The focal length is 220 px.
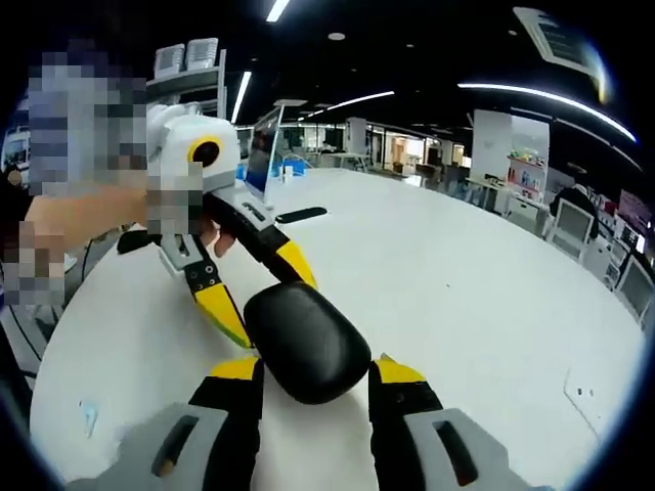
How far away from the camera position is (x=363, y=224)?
416 millimetres

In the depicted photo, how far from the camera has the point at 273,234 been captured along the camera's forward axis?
0.559 ft

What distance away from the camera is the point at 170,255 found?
12.5 centimetres

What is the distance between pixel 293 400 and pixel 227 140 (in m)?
0.194

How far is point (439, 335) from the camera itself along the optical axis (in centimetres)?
17.1

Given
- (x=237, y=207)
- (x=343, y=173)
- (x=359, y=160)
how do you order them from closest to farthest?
(x=237, y=207)
(x=343, y=173)
(x=359, y=160)

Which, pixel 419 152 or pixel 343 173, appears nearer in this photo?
pixel 343 173

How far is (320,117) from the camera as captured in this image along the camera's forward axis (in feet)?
16.479

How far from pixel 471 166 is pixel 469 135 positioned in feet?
2.986

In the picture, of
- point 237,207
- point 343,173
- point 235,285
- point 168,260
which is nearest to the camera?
point 168,260

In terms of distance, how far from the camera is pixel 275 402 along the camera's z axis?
0.404 ft

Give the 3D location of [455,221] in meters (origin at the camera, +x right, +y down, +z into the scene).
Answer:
(0.348, -0.097, 0.465)

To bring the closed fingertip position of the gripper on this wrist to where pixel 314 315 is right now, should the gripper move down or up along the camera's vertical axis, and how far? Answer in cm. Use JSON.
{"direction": "up", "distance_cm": 2.3}

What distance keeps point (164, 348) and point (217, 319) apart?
0.098 meters

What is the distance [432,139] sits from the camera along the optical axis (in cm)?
449.1

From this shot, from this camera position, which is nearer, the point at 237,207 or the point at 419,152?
the point at 237,207

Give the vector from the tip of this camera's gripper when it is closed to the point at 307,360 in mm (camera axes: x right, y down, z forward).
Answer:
(-17, -6, -31)

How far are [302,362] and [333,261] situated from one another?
202 millimetres

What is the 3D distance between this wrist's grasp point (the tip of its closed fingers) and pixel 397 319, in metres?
0.092

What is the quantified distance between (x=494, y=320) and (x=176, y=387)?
1.036 feet

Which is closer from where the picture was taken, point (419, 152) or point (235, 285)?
point (235, 285)

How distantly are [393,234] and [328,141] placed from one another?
19.159 ft

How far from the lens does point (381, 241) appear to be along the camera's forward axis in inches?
13.65

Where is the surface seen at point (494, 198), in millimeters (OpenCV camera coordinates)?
(3180, -1100, 2843)

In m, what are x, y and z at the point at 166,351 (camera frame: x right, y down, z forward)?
(-0.140, 0.084, 0.148)

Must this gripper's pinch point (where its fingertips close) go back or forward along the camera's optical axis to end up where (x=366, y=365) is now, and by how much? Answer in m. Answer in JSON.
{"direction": "back", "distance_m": 0.026}

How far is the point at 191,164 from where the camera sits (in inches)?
4.90
